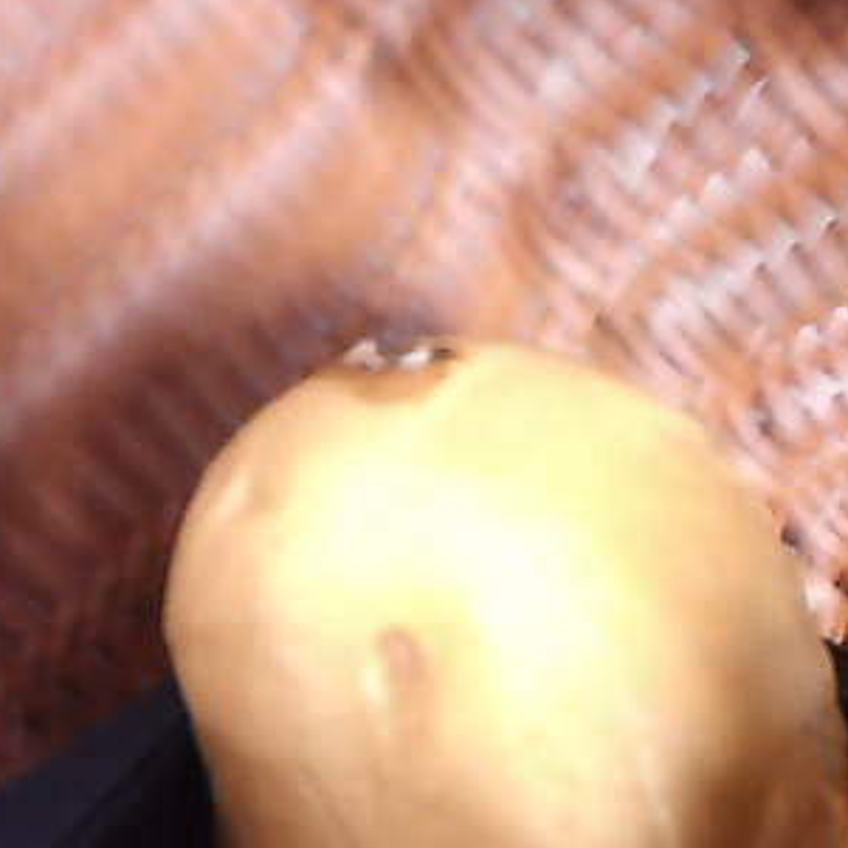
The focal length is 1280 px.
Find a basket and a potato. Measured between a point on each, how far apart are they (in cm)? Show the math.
Basket: pixel (46, 111), depth ~ 17.5 cm
Potato: pixel (505, 671), depth ~ 8.8 cm
Gap across the image ~ 8.7 cm
Depth gap = 17.5 - 8.8 = 8.7 cm
Straight-line distance = sqrt(gap across the image**2 + depth gap**2) = sqrt(8.7**2 + 8.7**2) = 12.3 cm
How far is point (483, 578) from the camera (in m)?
0.090
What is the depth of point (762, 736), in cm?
9.7
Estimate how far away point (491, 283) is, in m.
0.207
